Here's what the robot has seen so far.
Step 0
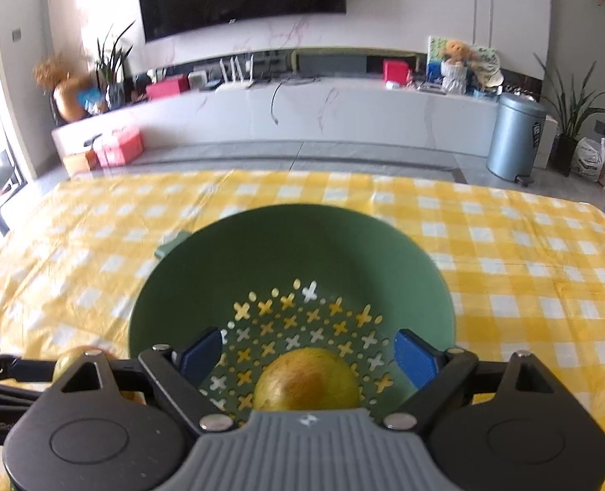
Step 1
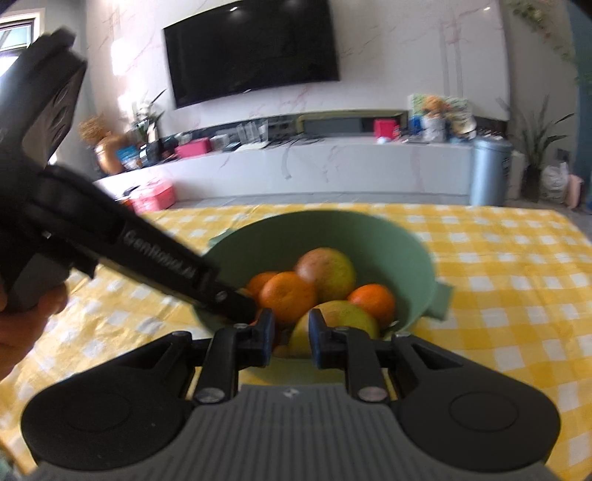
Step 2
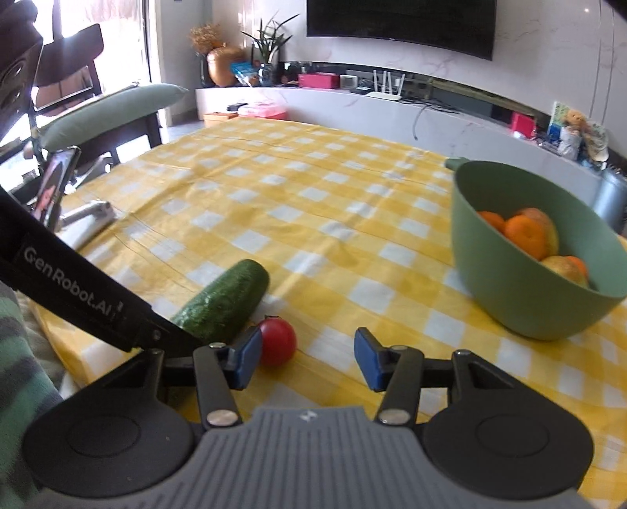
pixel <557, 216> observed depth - 0.2 meters
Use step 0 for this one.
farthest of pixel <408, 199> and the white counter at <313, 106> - The white counter at <313, 106>
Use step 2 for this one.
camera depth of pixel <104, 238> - 0.3 meters
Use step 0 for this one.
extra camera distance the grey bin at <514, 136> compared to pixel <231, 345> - 0.9 meters
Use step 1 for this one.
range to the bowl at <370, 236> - 0.3 meters
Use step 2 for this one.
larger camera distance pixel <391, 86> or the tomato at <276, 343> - Pixel <391, 86>
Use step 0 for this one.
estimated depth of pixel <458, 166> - 1.3 meters
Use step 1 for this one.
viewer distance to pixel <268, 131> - 1.8 meters
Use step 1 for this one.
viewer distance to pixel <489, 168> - 1.1 meters
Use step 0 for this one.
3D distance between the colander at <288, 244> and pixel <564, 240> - 0.4 meters
